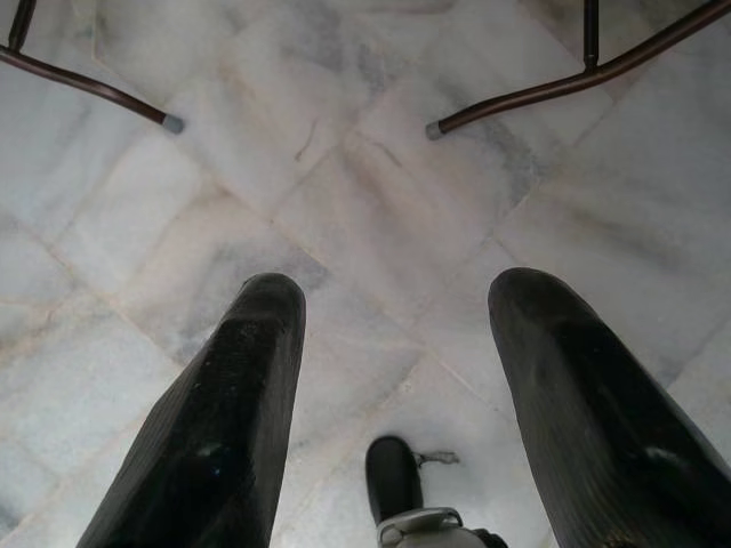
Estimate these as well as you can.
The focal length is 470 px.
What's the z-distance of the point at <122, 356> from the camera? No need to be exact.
about 70cm
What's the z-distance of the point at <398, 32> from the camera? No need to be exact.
about 80cm
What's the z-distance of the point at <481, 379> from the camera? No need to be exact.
about 66cm
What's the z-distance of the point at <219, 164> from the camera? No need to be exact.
about 75cm
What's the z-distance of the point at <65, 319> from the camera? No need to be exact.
about 72cm
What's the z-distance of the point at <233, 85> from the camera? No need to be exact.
about 79cm
